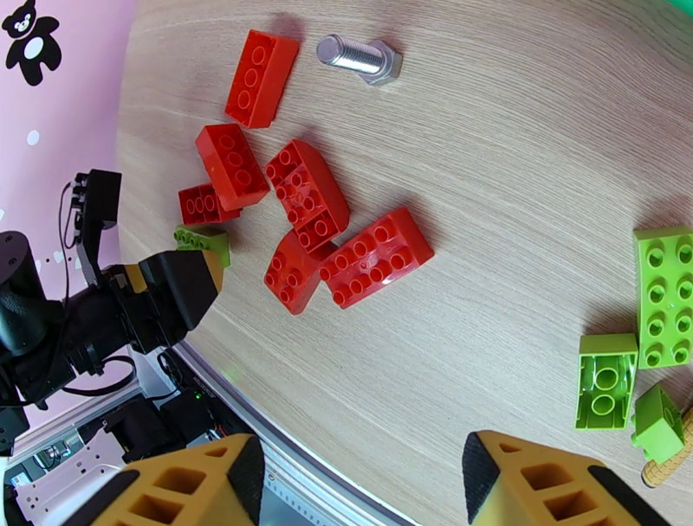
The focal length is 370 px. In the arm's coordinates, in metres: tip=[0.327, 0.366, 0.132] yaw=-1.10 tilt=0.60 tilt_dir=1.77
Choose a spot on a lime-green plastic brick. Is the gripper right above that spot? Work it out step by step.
Lime-green plastic brick: at (665, 249)
Going straight down, the gripper lands at: (490, 302)
Gap right in the picture ≈ 0.085 m
Gap up in the picture ≈ 0.049 m
Picture right, in the arm's axes = (cos(yaw), sin(yaw)) = (cos(-1.10), sin(-1.10)) = (0.454, -0.891)
Picture up, in the arm's axes = (-sin(yaw), cos(yaw)) = (0.891, 0.454)
Move = gap right × picture right + gap up × picture up = 0.085 × (0.454, -0.891) + 0.049 × (0.891, 0.454) = (0.082, -0.053) m
Goal = tip + move = (0.327, 0.366) + (0.082, -0.053) = (0.409, 0.313) m
Distance to move = √(0.082² + (-0.053)²) = 0.098 m
Lined up (within 0.02 m)? 0.098 ≥ 0.02, so no
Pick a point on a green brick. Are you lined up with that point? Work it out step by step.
Green brick: at (607, 355)
Going straight down, the gripper lands at: (490, 302)
Gap right in the picture ≈ 0.068 m
Gap up in the picture ≈ -0.004 m
Picture right, in the arm's axes = (cos(yaw), sin(yaw)) = (cos(-1.10), sin(-1.10)) = (0.454, -0.891)
Picture up, in the arm's axes = (-sin(yaw), cos(yaw)) = (0.891, 0.454)
Move = gap right × picture right + gap up × picture up = 0.068 × (0.454, -0.891) + (-0.004) × (0.891, 0.454) = (0.027, -0.062) m
Goal = tip + move = (0.327, 0.366) + (0.027, -0.062) = (0.354, 0.304) m
Distance to move = √(0.027² + (-0.062)²) = 0.068 m
Lined up (within 0.02 m)? 0.068 ≥ 0.02, so no
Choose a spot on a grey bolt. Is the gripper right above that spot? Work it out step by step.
Grey bolt: at (376, 62)
Going straight down, the gripper lands at: (490, 302)
Gap right in the picture ≈ -0.058 m
Gap up in the picture ≈ 0.123 m
Picture right, in the arm's axes = (cos(yaw), sin(yaw)) = (cos(-1.10), sin(-1.10)) = (0.454, -0.891)
Picture up, in the arm's axes = (-sin(yaw), cos(yaw)) = (0.891, 0.454)
Move = gap right × picture right + gap up × picture up = -0.058 × (0.454, -0.891) + 0.123 × (0.891, 0.454) = (0.083, 0.108) m
Goal = tip + move = (0.327, 0.366) + (0.083, 0.108) = (0.410, 0.474) m
Distance to move = √(0.083² + 0.108²) = 0.136 m
Lined up (within 0.02 m)? 0.136 ≥ 0.02, so no
